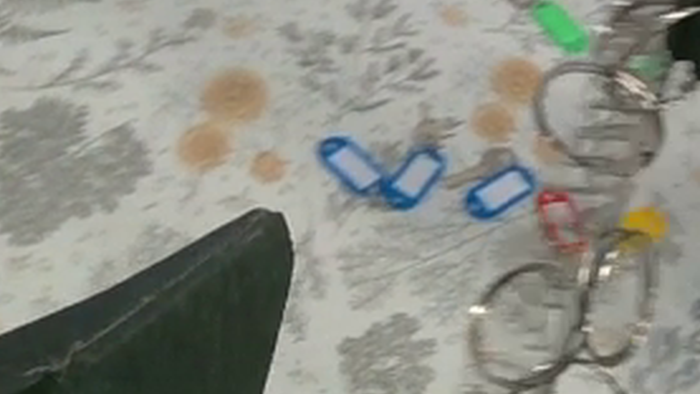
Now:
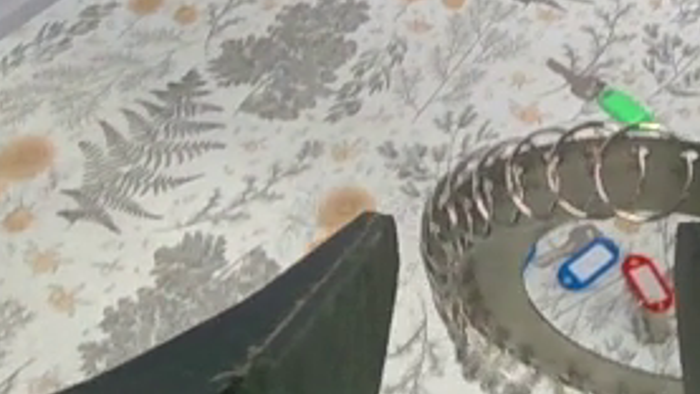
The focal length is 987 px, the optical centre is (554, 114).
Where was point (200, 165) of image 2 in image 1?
[67, 18]
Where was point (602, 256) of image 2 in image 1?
[516, 185]
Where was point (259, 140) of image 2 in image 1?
out of view
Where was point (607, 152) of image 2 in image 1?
moved
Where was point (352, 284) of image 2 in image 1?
on the gripper
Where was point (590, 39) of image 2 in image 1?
out of view
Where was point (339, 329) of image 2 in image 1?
on the gripper
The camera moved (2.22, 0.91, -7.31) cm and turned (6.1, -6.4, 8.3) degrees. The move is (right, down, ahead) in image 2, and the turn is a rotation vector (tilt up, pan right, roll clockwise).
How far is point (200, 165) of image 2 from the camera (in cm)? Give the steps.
Same point in image 1: (67, 18)
Lens distortion: small
Without the rotation = (67, 18) rotated by (-6.1, 6.4, -8.3) degrees = (197, 185)
Disparity in y = 185 - 165 = 20 px
Pixels from centre = 185 - 114 = 71 px
Depth = (focal length * move down - pixels from centre * move ahead) / disparity = (987 * 0.91 - 71 * (-7.31)) / 20 = (898.17 - (-519.01)) / 20 = 1417.18 / 20 = 70.9 cm
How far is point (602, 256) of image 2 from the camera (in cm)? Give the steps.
Same point in image 1: (516, 185)
Lens distortion: small
Without the rotation = (516, 185) rotated by (-6.1, 6.4, -8.3) degrees = (645, 289)
Disparity in x = 645 - 602 = 43 px
Pixels from centre = 645 - 554 = 91 px
Depth = (focal length * move right - pixels from centre * move ahead) / disparity = (987 * 2.22 - 91 * (-7.31)) / 43 = (2191.14 - (-665.21)) / 43 = 2856.35 / 43 = 66.4 cm
